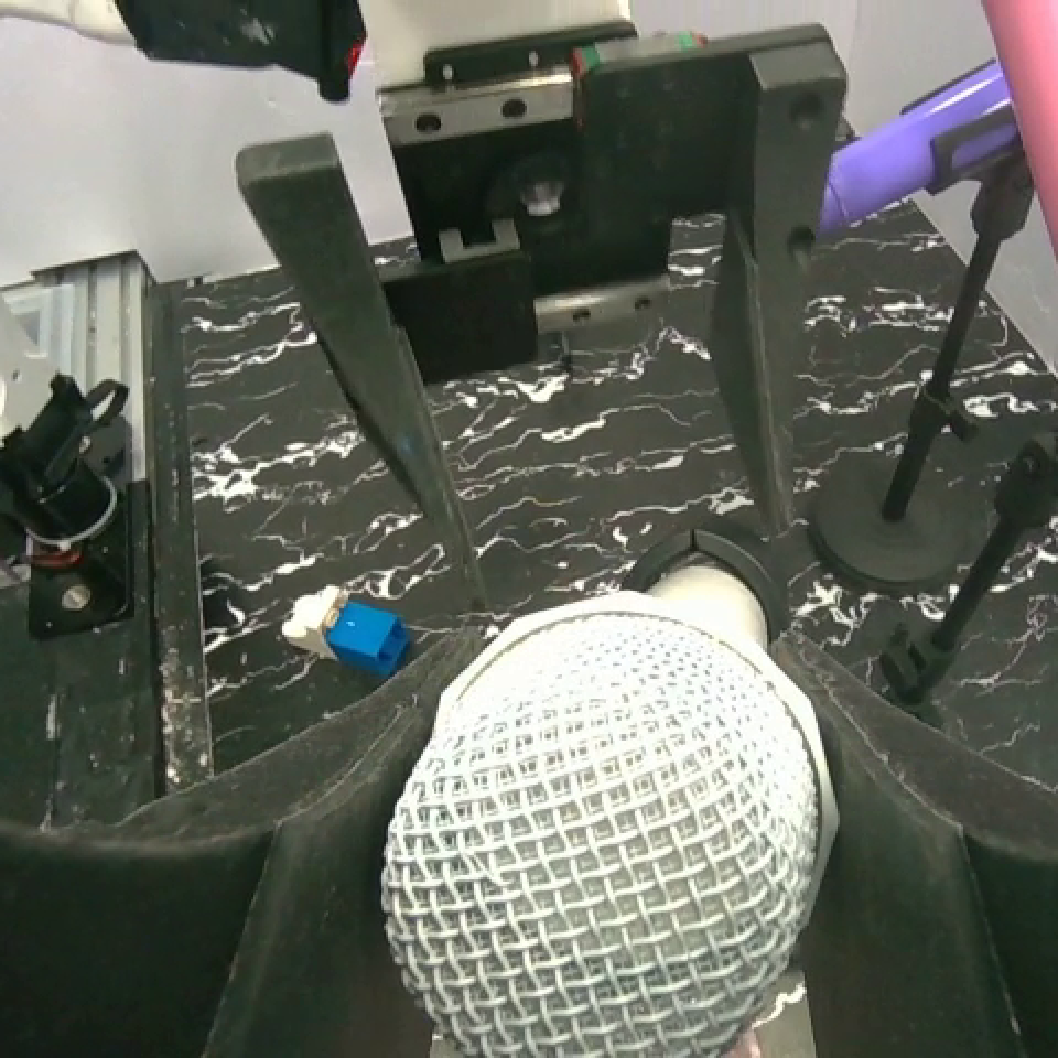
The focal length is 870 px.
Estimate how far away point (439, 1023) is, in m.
0.08
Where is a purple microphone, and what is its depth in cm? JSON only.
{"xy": [955, 131], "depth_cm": 36.5}
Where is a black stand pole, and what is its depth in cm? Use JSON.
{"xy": [891, 534], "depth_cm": 62.3}
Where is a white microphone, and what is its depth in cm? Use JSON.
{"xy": [613, 832], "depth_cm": 8.6}
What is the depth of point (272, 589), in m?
0.63
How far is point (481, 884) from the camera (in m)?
0.09
